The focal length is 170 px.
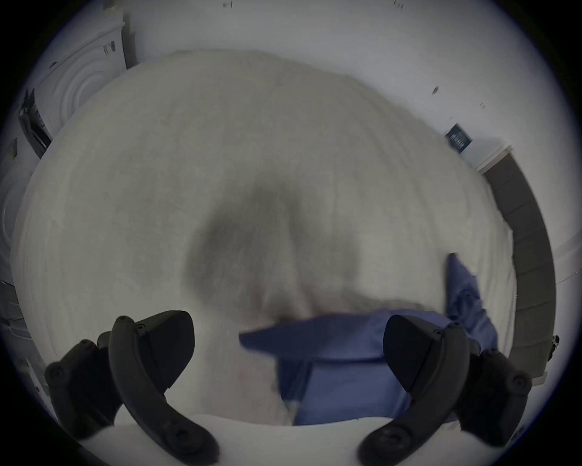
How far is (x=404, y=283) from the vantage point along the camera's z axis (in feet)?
0.553

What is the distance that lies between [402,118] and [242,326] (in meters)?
0.646

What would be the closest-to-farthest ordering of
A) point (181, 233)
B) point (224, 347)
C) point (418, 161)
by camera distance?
point (224, 347) < point (181, 233) < point (418, 161)

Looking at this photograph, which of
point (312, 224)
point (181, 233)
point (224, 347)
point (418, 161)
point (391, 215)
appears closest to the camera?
point (224, 347)

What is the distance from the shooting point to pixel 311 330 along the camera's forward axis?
0.128 m

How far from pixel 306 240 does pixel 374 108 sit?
1.467 feet

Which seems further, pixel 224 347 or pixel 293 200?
pixel 293 200

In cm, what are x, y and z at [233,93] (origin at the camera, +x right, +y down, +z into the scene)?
(-10.4, -25.4, 23.2)

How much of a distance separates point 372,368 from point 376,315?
0.184 ft

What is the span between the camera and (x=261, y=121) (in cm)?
21.1

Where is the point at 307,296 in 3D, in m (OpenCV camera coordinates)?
(0.014, 0.054, 0.141)

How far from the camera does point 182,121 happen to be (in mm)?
183

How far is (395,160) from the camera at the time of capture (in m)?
0.255

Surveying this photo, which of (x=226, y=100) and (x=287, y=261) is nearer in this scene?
(x=287, y=261)

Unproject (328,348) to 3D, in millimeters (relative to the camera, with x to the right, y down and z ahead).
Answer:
(31, 98, 124)

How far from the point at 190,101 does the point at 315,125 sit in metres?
0.222

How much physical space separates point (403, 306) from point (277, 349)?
145mm

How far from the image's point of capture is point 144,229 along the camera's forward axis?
0.415ft

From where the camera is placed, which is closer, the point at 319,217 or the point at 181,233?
the point at 181,233

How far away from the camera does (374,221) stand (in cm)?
18.8

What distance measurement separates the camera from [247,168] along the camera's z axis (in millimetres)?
174

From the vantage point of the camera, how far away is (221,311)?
0.399 feet

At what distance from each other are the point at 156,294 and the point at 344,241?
183 millimetres
